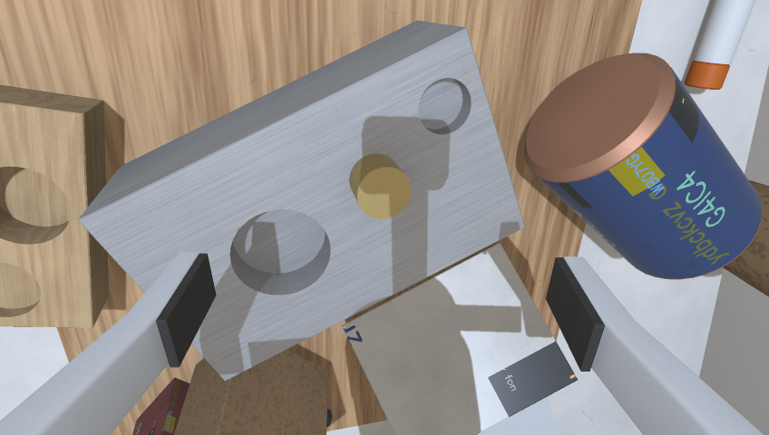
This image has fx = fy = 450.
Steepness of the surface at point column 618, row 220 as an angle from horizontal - 52°
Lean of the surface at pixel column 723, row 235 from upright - 87°
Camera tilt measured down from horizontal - 61°
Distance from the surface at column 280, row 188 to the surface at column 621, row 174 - 6 in
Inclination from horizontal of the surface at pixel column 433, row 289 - 39°
